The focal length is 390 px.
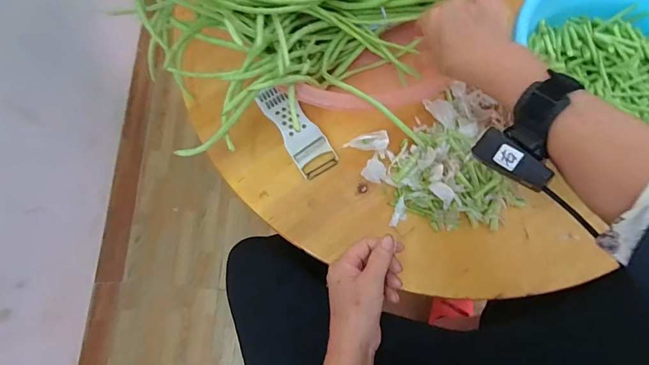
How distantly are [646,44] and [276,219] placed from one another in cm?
55.0

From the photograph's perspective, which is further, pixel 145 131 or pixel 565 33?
pixel 145 131

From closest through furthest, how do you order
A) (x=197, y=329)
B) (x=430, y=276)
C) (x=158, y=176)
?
1. (x=430, y=276)
2. (x=197, y=329)
3. (x=158, y=176)

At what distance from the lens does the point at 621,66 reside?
515mm

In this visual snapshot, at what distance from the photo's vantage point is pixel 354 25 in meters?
0.513

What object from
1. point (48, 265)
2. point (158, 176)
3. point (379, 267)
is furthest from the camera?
point (158, 176)

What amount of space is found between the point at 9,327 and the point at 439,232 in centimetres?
73.2

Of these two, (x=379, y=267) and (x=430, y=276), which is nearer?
(x=379, y=267)

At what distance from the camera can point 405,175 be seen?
0.526 meters

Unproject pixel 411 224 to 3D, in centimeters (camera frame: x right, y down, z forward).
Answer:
(11.6, 5.6, 52.0)

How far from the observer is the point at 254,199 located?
1.750 ft

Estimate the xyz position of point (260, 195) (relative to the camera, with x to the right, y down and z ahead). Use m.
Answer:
(-0.089, 0.018, 0.536)

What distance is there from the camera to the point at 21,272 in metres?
0.713

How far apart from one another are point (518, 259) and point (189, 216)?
81.2cm

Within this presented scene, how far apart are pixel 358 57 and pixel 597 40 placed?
326 mm

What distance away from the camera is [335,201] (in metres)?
0.531

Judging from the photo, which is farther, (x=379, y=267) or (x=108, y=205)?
(x=108, y=205)

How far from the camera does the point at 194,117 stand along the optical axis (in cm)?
57.5

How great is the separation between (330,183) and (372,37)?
0.207 meters

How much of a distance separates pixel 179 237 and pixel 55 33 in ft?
1.767

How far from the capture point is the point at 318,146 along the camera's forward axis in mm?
542

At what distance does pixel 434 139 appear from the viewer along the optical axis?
0.529m

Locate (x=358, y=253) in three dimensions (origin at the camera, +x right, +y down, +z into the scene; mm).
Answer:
(35, 74, 401)
